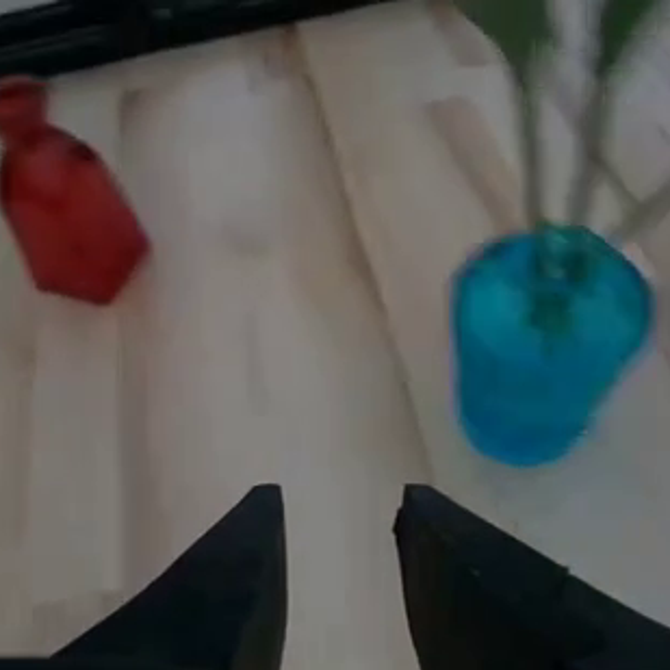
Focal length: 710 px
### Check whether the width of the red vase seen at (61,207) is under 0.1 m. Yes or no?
Yes

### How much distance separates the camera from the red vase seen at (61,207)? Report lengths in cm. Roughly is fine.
Approximately 35 cm

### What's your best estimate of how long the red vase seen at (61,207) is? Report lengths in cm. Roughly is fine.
Approximately 12 cm

